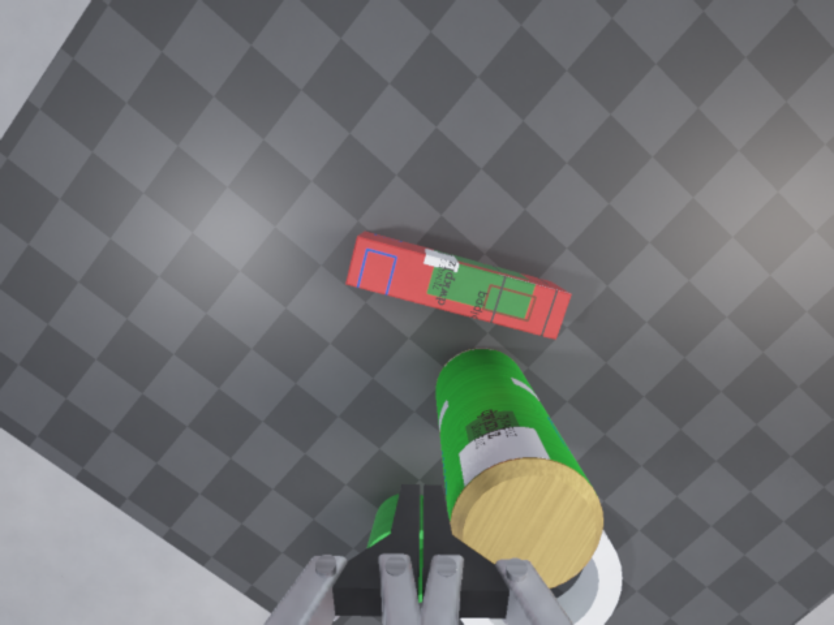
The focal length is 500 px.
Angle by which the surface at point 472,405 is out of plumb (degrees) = 0
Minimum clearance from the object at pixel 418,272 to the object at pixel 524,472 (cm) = 2.2
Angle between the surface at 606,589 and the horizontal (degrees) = 0
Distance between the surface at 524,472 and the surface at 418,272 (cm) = 11.2
